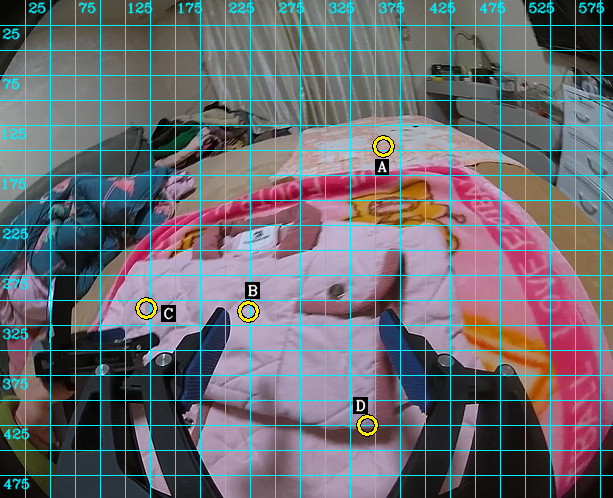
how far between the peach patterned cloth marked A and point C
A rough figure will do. 825 mm
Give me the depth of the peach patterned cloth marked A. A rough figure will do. 743 mm
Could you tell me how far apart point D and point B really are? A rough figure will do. 144 mm
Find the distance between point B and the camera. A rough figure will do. 209 mm
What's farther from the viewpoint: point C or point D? point C
